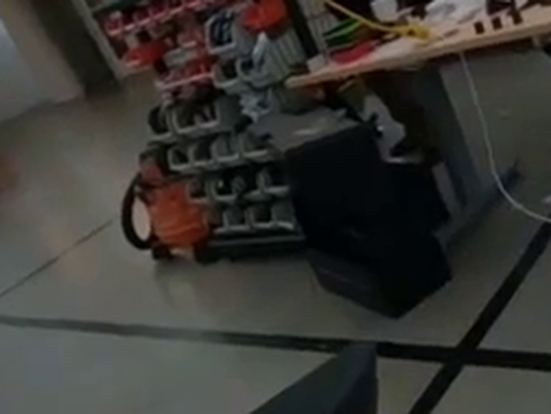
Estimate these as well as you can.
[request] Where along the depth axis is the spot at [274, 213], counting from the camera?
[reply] About 300.2 centimetres.
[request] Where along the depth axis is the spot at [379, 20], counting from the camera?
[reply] About 250.2 centimetres.
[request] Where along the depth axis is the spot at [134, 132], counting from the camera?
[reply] About 561.5 centimetres.
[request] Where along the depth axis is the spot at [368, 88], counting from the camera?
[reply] About 253.5 centimetres.
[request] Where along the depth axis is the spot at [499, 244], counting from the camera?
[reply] About 239.2 centimetres.
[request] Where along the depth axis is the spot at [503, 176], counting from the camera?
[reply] About 285.1 centimetres.
